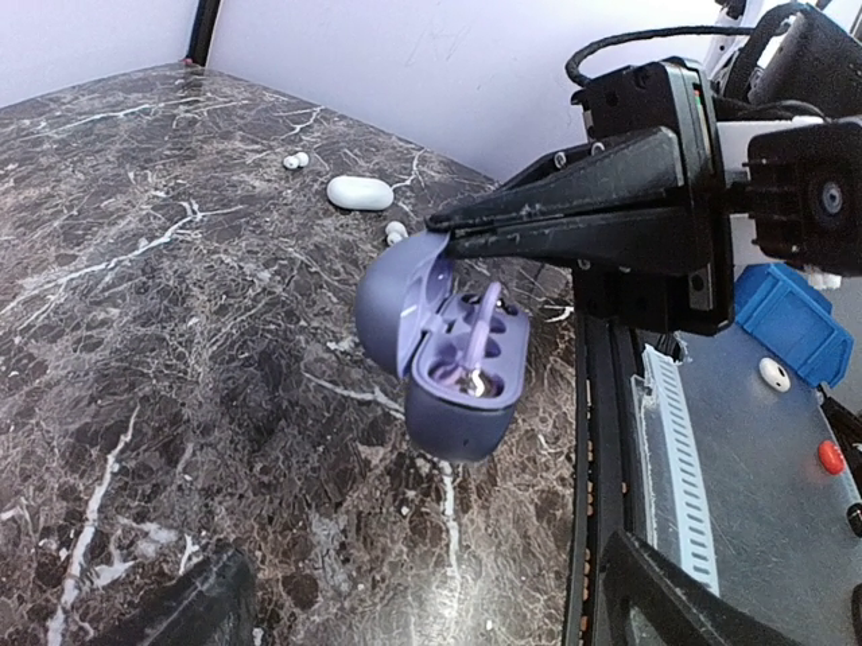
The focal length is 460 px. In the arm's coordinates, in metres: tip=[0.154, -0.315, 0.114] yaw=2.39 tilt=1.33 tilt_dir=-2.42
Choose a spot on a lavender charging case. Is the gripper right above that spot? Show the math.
Lavender charging case: pixel (414, 326)
Going straight down, the gripper lands: below the image
Gap right in the image ≈ -0.013 m
Gap up in the image ≈ 0.049 m
Image right, in the arm's axes = (cos(yaw), sin(yaw)) = (cos(2.39), sin(2.39)) = (-0.731, 0.683)
Image up, in the arm's axes = (-sin(yaw), cos(yaw)) = (-0.683, -0.731)
Move = gap right × image right + gap up × image up = -0.013 × (-0.731, 0.683) + 0.049 × (-0.683, -0.731) = (-0.024, -0.045) m
New position = tip + move = (0.154, -0.315) + (-0.024, -0.045) = (0.130, -0.360) m
Length of the move = √((-0.024)² + (-0.045)²) = 0.051 m
Lined up (within 0.02 m)? 0.051 ≥ 0.02, so no
